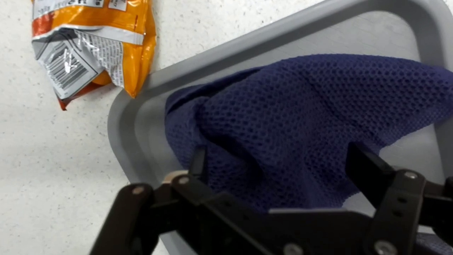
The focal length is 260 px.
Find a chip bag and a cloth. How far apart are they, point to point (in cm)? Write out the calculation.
Chip bag: at (103, 38), depth: about 19.6 cm
Cloth: at (290, 106), depth: about 17.8 cm
Offset across the image: about 14.8 cm
Depth offset = 19.6 - 17.8 = 1.8 cm
Straight-line distance = sqrt(offset across the image^2 + depth offset^2) = sqrt(14.8^2 + 1.8^2) = 14.9 cm
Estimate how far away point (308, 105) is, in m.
0.193
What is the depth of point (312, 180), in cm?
22.0
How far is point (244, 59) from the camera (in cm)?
22.6
